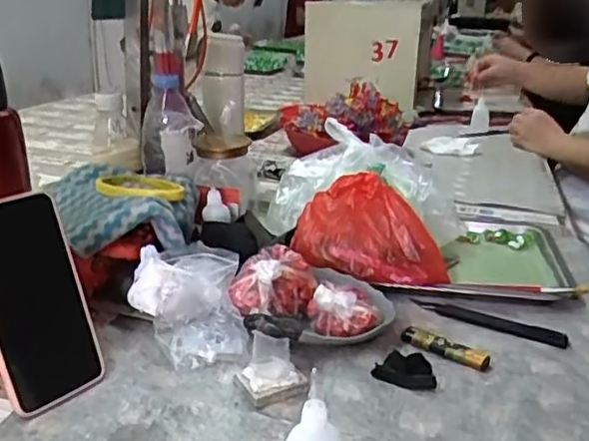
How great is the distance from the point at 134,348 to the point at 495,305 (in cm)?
35.4

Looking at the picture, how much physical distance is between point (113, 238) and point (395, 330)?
0.28 meters

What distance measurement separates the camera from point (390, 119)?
1170mm

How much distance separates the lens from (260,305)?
22.48 inches

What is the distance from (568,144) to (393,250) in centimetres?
69.1

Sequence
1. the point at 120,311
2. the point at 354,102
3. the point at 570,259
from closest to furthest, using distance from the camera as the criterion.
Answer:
the point at 120,311 → the point at 570,259 → the point at 354,102

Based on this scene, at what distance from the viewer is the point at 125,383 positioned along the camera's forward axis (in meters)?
0.51

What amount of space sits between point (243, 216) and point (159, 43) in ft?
0.92

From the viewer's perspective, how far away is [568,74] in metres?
1.48

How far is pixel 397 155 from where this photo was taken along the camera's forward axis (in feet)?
2.54

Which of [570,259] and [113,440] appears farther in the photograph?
[570,259]

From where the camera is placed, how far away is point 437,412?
49.1 cm

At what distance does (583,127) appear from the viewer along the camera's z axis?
1168 mm

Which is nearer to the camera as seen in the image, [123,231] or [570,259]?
[123,231]

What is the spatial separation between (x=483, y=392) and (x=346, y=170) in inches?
13.25

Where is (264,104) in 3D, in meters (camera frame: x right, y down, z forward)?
(-0.087, -0.332, 1.793)

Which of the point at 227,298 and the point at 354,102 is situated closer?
the point at 227,298

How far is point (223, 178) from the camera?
28.92 inches

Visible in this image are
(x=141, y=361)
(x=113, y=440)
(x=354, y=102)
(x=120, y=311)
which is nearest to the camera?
(x=113, y=440)

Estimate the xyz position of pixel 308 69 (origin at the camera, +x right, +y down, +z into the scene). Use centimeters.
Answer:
(3.9, -41.0, 170.5)

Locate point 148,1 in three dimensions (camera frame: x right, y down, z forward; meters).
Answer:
(-0.195, -0.293, 0.839)

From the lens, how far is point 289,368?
526 mm

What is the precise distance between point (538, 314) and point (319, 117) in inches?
24.90
